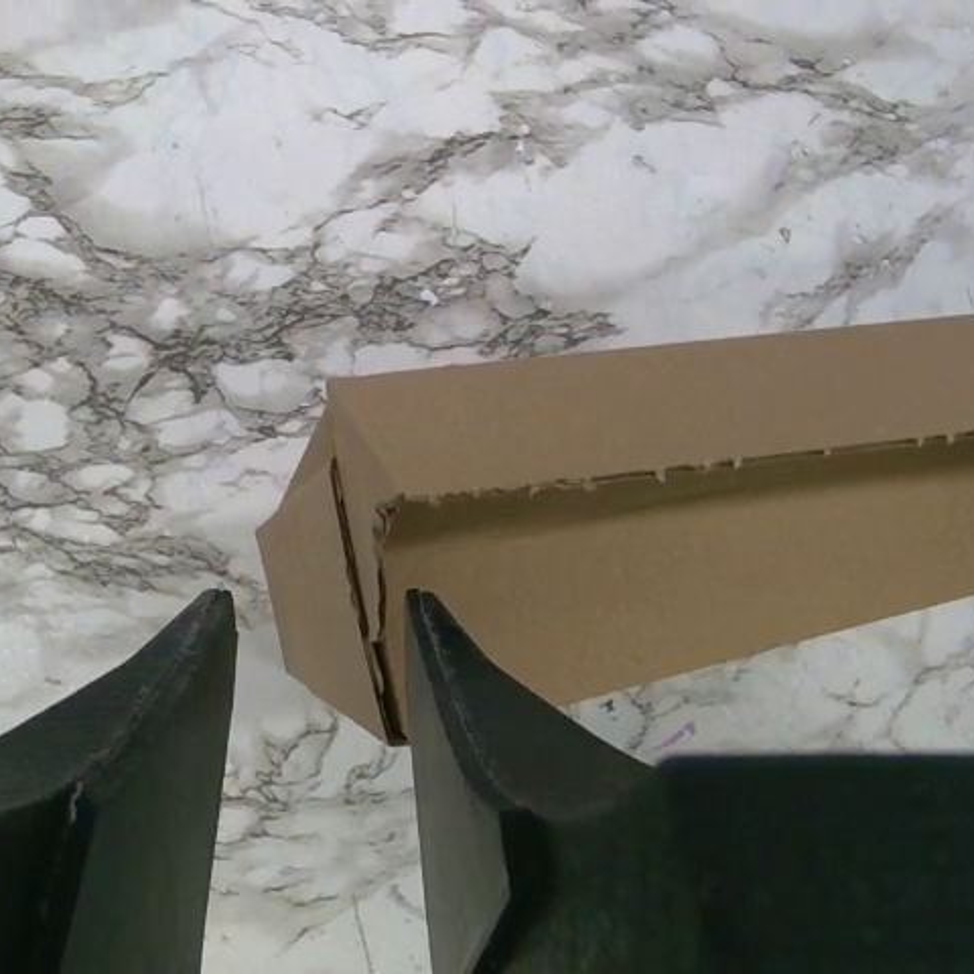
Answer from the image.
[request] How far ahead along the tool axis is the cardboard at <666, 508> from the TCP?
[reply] 52 millimetres
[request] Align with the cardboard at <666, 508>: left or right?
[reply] Right
